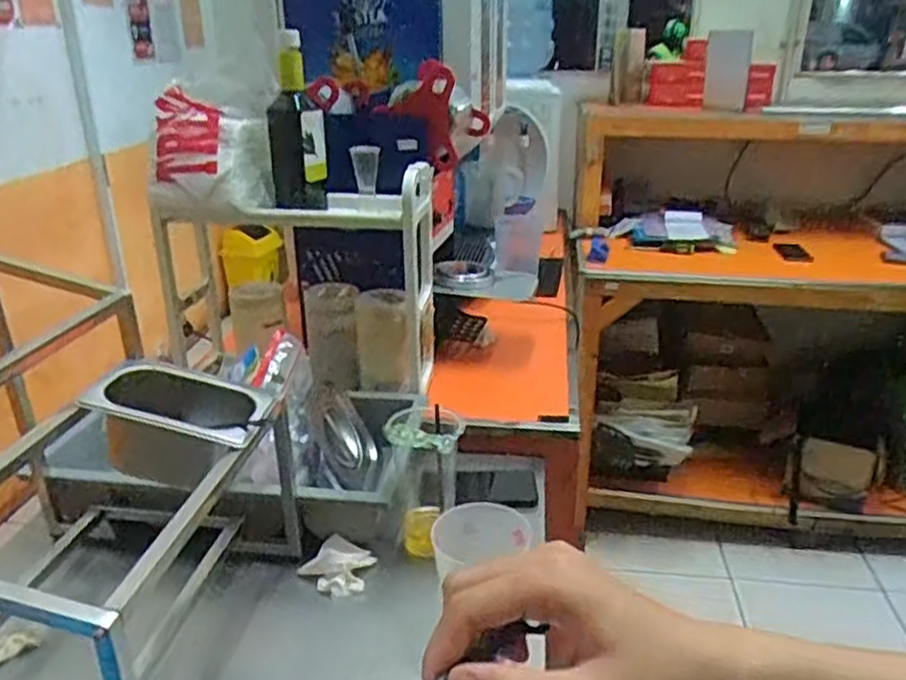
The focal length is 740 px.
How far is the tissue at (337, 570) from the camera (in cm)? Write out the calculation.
Opposite edges: (305, 562), (362, 591)
Real span ≈ 7.8 cm
Apparent span = √((362 - 305)² + (591 - 562)²) = 64 px
Depth = focal length × real span / apparent span = 740 × 7.8 / 64 = 90.2 cm
